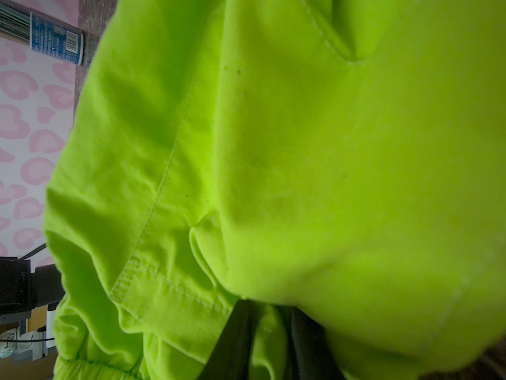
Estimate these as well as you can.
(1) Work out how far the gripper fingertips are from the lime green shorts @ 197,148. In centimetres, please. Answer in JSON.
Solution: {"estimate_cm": 7.7}
